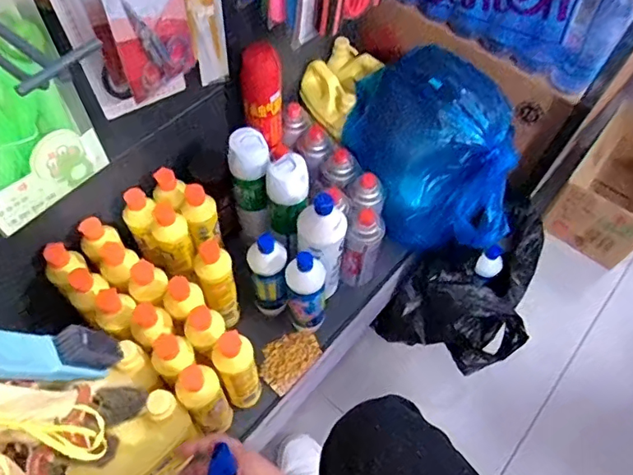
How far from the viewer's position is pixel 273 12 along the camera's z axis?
66.4 centimetres

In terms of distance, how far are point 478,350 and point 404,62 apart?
497mm

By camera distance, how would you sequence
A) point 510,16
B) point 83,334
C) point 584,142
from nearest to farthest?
1. point 83,334
2. point 510,16
3. point 584,142

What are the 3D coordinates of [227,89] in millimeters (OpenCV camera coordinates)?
(-139, -230, 795)

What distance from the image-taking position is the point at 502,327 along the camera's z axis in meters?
0.902

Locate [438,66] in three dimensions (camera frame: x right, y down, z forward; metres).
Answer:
(0.192, -0.270, 0.805)

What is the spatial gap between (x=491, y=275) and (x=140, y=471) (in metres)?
0.659

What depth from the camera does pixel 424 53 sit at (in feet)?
2.665

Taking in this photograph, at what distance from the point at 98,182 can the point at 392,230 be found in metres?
0.483

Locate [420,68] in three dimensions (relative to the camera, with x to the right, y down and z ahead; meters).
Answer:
(0.164, -0.267, 0.809)

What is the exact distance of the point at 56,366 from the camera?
40.4 cm

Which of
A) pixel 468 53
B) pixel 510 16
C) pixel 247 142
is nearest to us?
pixel 247 142

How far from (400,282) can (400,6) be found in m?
0.532

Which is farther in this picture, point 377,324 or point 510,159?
point 377,324

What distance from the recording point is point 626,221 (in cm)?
103.5

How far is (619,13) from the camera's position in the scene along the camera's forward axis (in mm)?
755

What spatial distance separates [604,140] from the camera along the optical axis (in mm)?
1215

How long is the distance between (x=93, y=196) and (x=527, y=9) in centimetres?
75.0

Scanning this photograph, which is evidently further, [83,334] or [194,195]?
[194,195]

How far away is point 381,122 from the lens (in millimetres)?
832

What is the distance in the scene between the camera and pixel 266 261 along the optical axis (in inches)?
30.09

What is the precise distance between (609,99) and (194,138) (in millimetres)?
961

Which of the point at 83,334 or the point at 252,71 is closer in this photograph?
the point at 83,334
